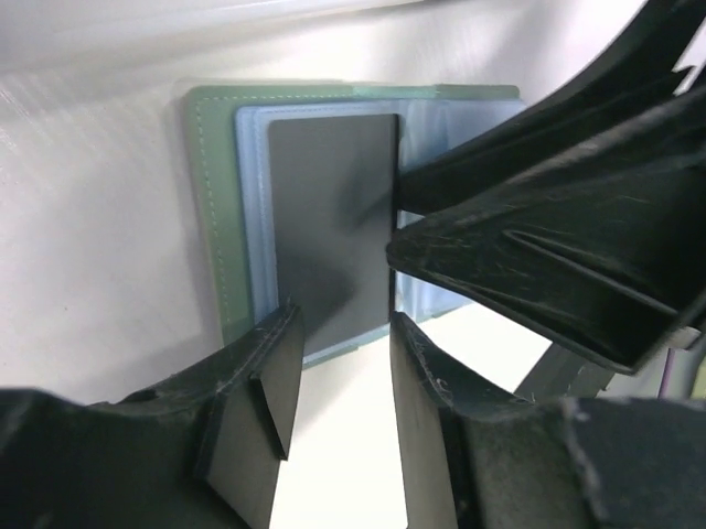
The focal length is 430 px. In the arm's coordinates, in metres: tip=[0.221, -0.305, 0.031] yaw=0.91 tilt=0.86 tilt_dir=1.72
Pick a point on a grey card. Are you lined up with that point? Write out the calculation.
Grey card: at (332, 164)
Where the gripper would land if lowered vertically: (314, 295)
Offset right in the picture ≈ 0.008 m
Offset up in the picture ≈ 0.048 m
Picture right, in the arm's axes = (cos(yaw), sin(yaw)) = (cos(0.91), sin(0.91)) = (0.614, 0.790)
Picture up, in the arm's axes = (-sin(yaw), cos(yaw)) = (-0.790, 0.614)
Move = offset right × picture right + offset up × picture up = 0.008 × (0.614, 0.790) + 0.048 × (-0.790, 0.614) = (-0.033, 0.036) m
Target = tip + move = (0.221, -0.305) + (-0.033, 0.036) = (0.188, -0.269) m
Distance to move = √((-0.033)² + 0.036²) = 0.049 m
Lined up (within 0.02 m)? 0.049 ≥ 0.02, so no
